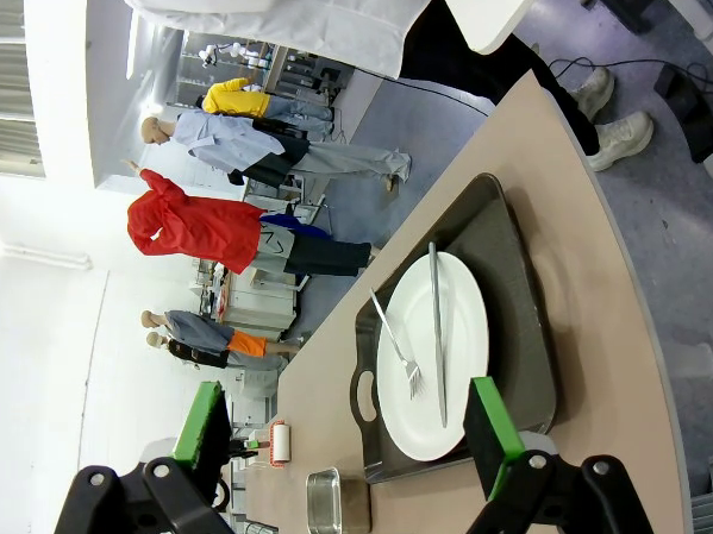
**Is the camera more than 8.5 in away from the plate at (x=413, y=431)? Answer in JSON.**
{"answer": true}

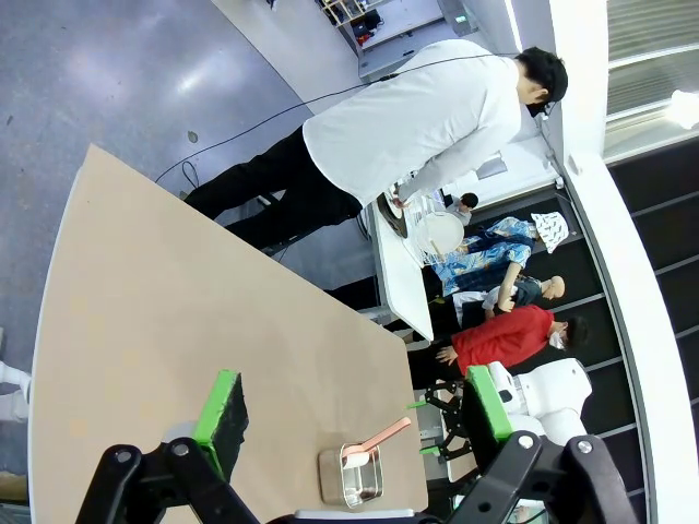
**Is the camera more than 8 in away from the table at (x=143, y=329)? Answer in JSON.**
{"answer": true}

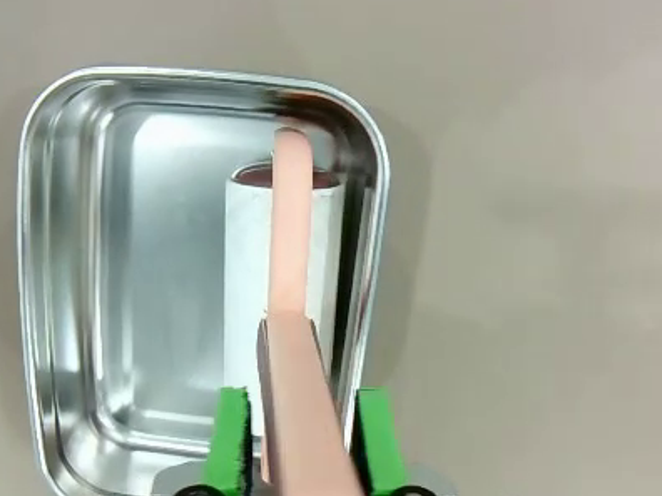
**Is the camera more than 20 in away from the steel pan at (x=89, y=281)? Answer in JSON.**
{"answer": false}

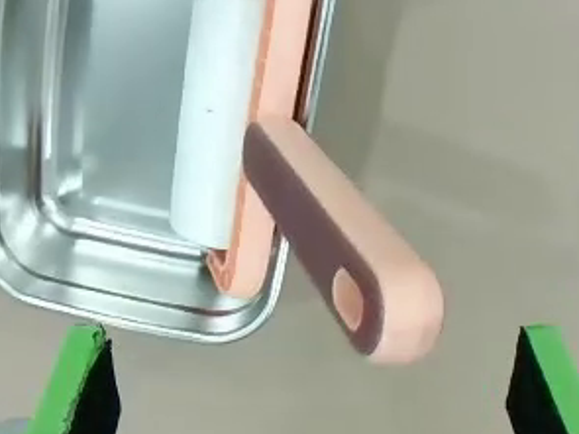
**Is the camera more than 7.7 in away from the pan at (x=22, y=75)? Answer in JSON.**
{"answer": true}

